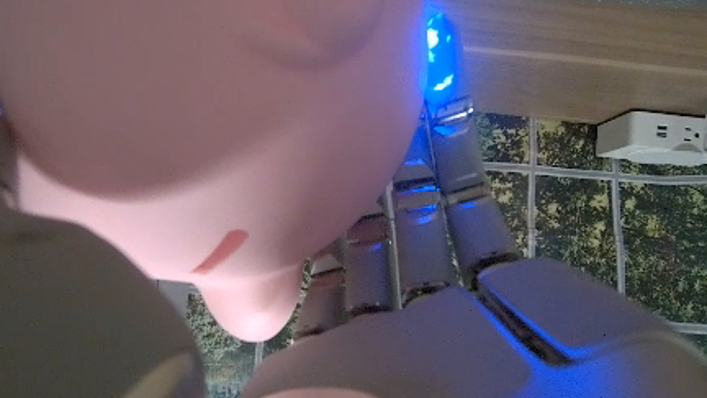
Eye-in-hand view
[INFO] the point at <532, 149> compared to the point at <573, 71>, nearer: The point at <573, 71>.
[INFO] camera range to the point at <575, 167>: 57.5 cm.
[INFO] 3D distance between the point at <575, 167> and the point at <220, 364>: 60.6 cm.
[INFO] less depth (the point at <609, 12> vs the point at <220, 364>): The point at <609, 12>.
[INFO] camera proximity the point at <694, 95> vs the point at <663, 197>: The point at <694, 95>.
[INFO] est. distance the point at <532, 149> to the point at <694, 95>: 18.7 cm.
